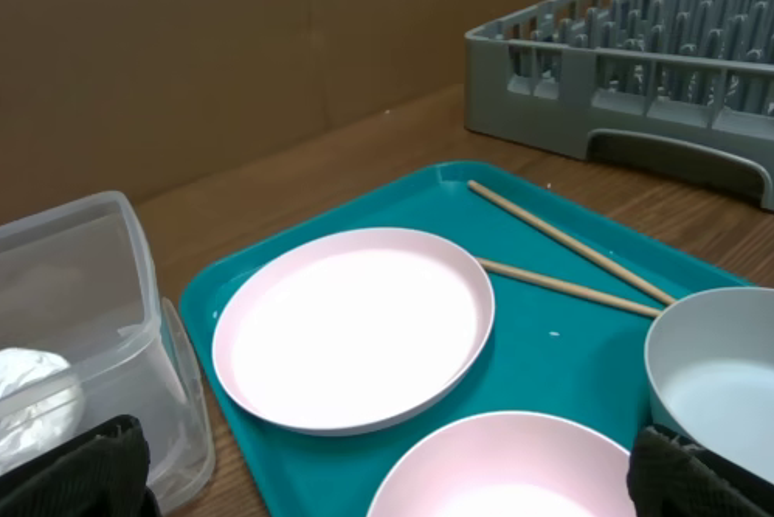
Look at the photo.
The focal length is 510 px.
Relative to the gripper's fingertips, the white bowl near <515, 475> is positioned 0.057 m right, 0.113 m down and 0.092 m forward.
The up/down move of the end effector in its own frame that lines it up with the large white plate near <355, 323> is 0.117 m down.
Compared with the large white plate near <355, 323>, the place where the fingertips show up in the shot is lower.
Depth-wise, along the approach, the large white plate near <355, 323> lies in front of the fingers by 0.225 m.
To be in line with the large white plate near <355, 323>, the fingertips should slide 0.024 m left.
